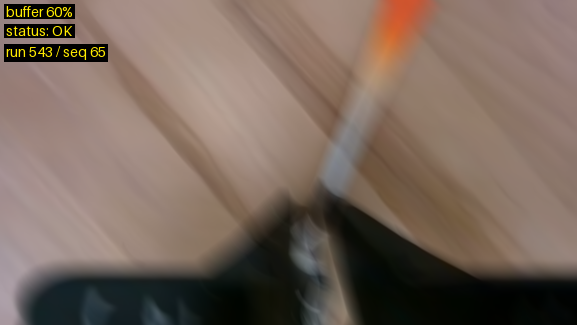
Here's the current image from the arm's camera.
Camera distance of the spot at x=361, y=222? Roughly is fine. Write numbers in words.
nine centimetres

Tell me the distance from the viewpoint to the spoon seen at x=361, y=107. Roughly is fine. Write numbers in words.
ten centimetres

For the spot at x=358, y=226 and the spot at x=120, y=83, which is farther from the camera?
the spot at x=120, y=83

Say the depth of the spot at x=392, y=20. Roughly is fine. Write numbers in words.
ten centimetres

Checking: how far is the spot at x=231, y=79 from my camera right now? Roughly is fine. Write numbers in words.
ten centimetres

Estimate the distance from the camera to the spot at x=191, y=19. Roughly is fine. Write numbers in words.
ten centimetres

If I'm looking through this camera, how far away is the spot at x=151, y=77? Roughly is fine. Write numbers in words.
eleven centimetres

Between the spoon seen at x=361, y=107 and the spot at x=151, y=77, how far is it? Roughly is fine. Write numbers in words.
eight centimetres

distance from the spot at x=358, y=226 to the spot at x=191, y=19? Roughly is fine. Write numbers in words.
nine centimetres

